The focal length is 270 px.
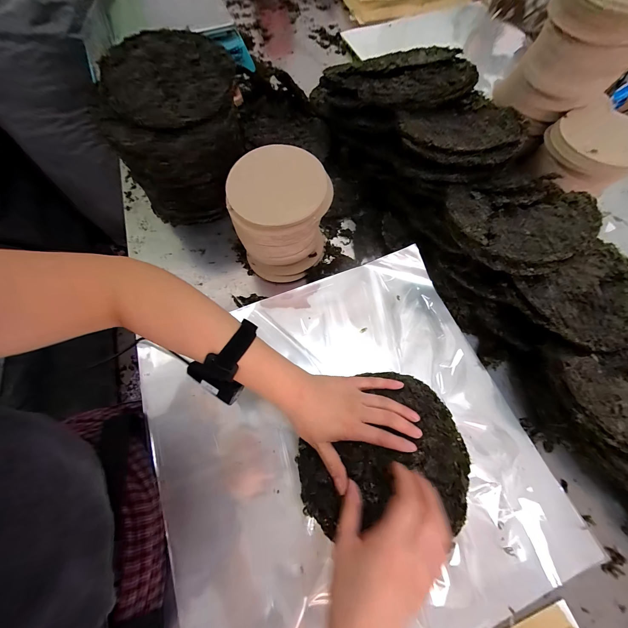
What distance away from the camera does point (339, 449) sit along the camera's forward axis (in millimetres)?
333

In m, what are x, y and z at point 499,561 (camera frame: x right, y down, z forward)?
(0.232, 0.309, 0.339)

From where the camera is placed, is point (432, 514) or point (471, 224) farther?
point (471, 224)

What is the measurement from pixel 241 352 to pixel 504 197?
1.410ft

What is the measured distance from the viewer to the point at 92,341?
1.055m

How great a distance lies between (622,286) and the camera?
417mm

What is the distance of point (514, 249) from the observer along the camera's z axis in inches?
15.05

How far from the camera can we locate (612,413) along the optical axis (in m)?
0.330

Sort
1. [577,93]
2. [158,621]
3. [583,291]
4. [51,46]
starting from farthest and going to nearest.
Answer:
[51,46] → [577,93] → [583,291] → [158,621]

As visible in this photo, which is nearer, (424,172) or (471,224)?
(471,224)

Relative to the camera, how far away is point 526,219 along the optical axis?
396 millimetres

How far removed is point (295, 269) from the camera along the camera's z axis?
0.505 metres

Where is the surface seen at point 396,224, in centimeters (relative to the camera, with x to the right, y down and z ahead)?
(15.7, -17.1, 51.6)

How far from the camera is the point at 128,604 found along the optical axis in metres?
0.290

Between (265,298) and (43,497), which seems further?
(265,298)

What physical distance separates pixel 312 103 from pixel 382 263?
0.479 m

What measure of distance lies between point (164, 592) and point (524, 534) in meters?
0.452

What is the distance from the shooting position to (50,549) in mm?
200

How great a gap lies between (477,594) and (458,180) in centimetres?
55.4

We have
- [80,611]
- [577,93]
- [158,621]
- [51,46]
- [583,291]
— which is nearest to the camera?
[80,611]

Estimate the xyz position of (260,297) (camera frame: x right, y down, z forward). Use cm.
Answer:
(-9.7, -3.1, 49.4)

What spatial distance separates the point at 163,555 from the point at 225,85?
25.94 inches

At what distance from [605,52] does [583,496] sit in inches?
24.89
